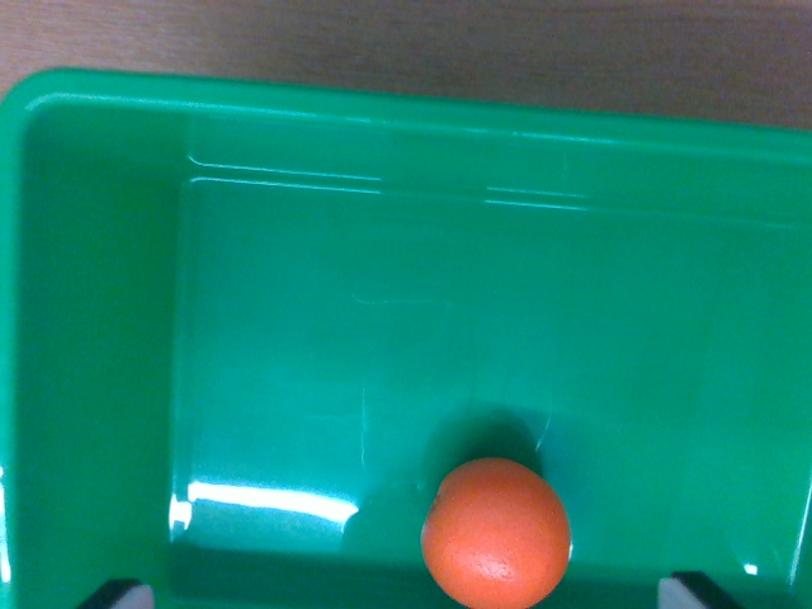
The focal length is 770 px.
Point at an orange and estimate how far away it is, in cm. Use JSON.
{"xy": [495, 539], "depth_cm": 35.1}
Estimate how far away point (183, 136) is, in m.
0.305
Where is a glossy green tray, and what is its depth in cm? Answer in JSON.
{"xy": [288, 301], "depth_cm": 39.7}
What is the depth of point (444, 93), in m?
0.382
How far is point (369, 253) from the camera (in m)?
0.394
